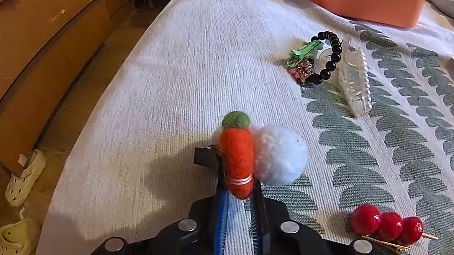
Which is more close to camera, the green clip at pixel (310, 49) or the orange pompom at pixel (235, 144)? the orange pompom
